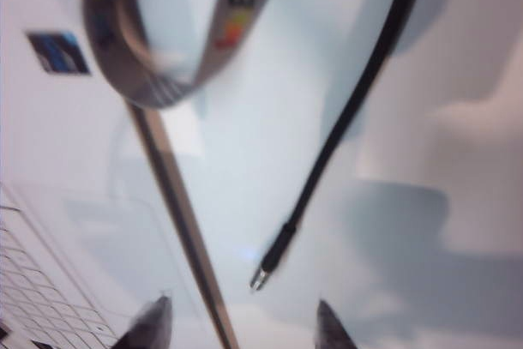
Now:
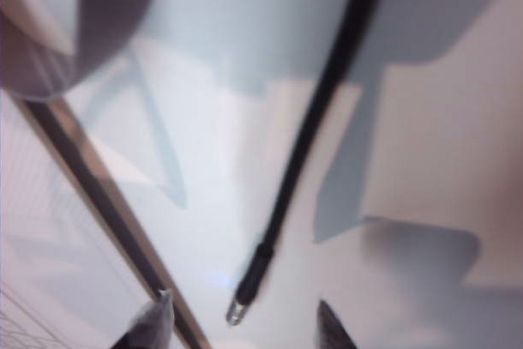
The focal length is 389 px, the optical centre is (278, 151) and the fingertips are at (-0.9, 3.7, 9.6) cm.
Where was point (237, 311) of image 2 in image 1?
[260, 277]
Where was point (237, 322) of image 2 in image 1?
[259, 288]
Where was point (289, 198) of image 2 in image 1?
[312, 189]
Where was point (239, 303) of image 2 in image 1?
[263, 269]
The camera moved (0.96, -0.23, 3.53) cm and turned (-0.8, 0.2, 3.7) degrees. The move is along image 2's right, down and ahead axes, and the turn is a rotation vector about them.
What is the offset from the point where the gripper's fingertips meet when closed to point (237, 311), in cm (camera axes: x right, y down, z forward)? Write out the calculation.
Same point in image 1: (260, 277)
Lens distortion: small
Without the rotation = (260, 277) rotated by (0.8, -0.2, -3.7) degrees = (267, 272)
Parallax in y = 272 - 311 = -39 px
Pixels from centre = 272 - 151 = 121 px
Depth = (focal length * move down - pixels from centre * move ahead) / parallax = (389 * (-0.23) - 121 * 3.53) / (-39) = (-89.47 - 427.13) / (-39) = -516.6 / (-39) = 13.2 cm
Right of the camera = (x - centre x) * depth / focal length = (237 - 278) * 13.2 / 389 = -1.4 cm
Down from the camera = (y - centre y) * depth / focal length = (311 - 151) * 13.2 / 389 = 5.4 cm
From the fingertips = (right, down, depth) - fingertips = (-1.4, 5.4, 13.2) - (-0.9, 3.7, 9.6) = (-0.5, 1.7, 3.6) cm
Would the fingertips close on that exact spot? no
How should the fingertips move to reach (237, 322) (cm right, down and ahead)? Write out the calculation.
Same point in image 1: (259, 288)
Lens distortion: small
Without the rotation = (259, 288) rotated by (0.8, -0.2, -3.7) degrees = (266, 283)
Parallax in y = 283 - 322 = -39 px
Pixels from centre = 283 - 151 = 132 px
Depth = (focal length * move down - pixels from centre * move ahead) / parallax = (389 * (-0.23) - 132 * 3.53) / (-39) = (-89.47 - 465.96) / (-39) = -555.43 / (-39) = 14.2 cm
Right of the camera = (x - centre x) * depth / focal length = (237 - 278) * 14.2 / 389 = -1.5 cm
Down from the camera = (y - centre y) * depth / focal length = (322 - 151) * 14.2 / 389 = 6.2 cm
From the fingertips = (right, down, depth) - fingertips = (-1.5, 6.2, 14.2) - (-0.9, 3.7, 9.6) = (-0.6, 2.5, 4.6) cm
Would the fingertips close on that exact spot? no
